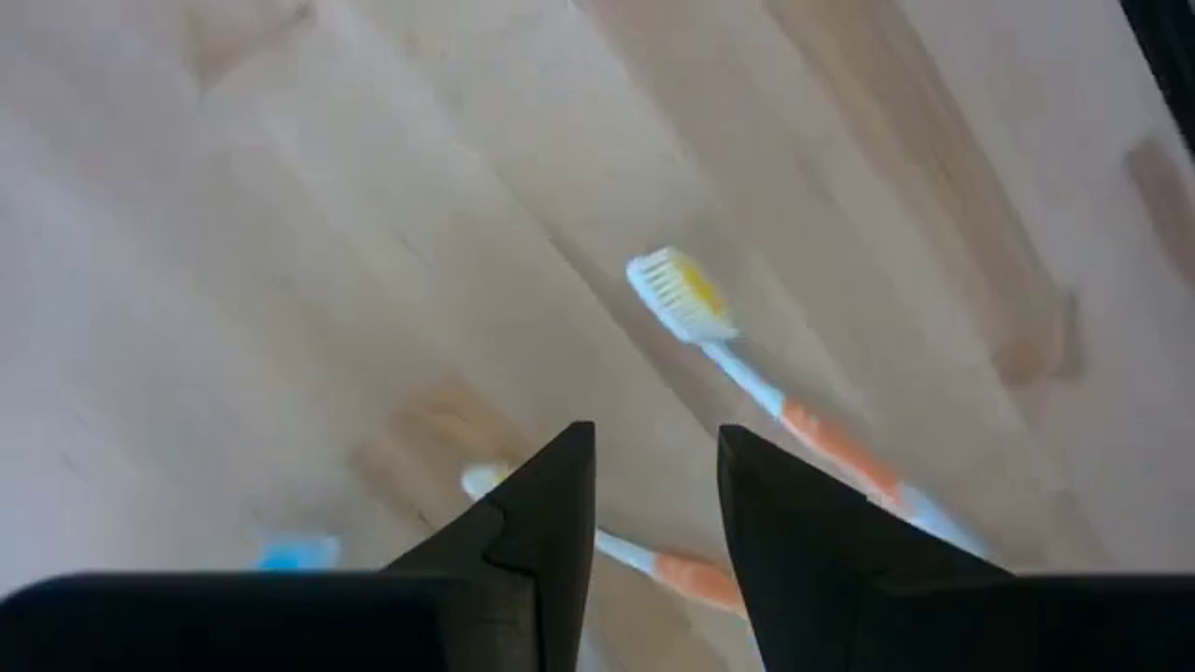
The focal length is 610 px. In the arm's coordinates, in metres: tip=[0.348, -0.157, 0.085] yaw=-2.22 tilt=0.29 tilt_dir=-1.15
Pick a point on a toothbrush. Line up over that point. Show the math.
Toothbrush: pixel (678, 292)
Where the gripper would land: (602, 382)
Offset right in the picture ≈ 0.019 m
Offset up in the picture ≈ 0.027 m
Picture right, in the arm's axes = (cos(yaw), sin(yaw)) = (cos(-2.22), sin(-2.22)) = (-0.605, -0.797)
Picture up, in the arm's axes = (-sin(yaw), cos(yaw)) = (0.797, -0.605)
Move = offset right * picture right + offset up * picture up = 0.019 * (-0.605, -0.797) + 0.027 * (0.797, -0.605) = (0.010, -0.031) m
New position = tip + move = (0.348, -0.157) + (0.010, -0.031) = (0.358, -0.188) m
Distance to move = sqrt(0.010^2 + (-0.031)^2) = 0.033 m
Already lined up (within 0.02 m)? 0.033 >= 0.02, so no
